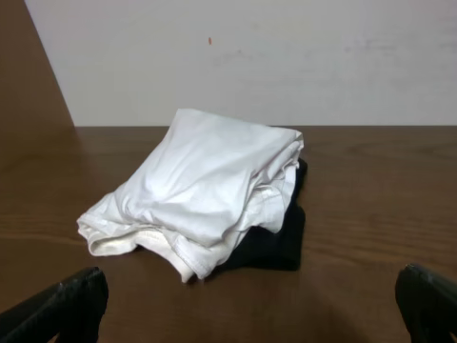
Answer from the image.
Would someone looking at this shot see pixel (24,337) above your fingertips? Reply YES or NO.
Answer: NO
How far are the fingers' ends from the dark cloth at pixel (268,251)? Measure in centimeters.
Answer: 20.6 cm
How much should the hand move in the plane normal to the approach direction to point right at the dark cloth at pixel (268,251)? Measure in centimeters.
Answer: right 1.4 cm and down 12.6 cm
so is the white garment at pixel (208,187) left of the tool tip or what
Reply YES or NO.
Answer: YES
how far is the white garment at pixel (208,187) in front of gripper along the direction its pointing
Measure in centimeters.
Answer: 19.7 cm
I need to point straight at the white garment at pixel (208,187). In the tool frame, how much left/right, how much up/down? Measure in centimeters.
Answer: left 4.4 cm and down 7.6 cm
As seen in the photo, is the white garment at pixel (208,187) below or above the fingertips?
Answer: above
